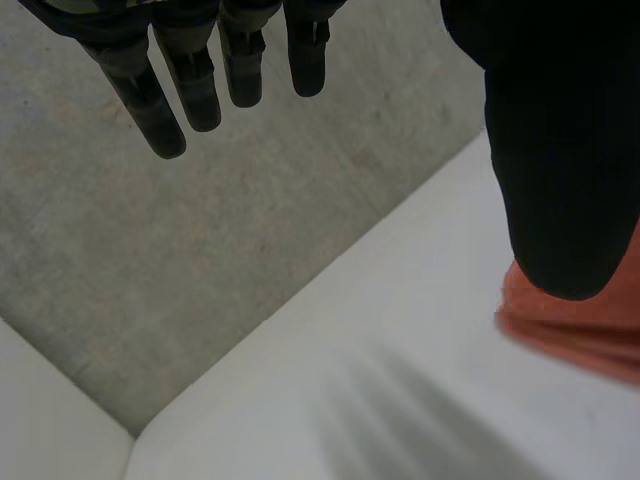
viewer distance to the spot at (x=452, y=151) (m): 0.743
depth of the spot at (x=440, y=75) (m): 0.723
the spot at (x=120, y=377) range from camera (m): 0.627
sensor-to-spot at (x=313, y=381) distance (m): 0.417
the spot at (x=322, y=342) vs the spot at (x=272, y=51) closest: spot at (x=322, y=342)
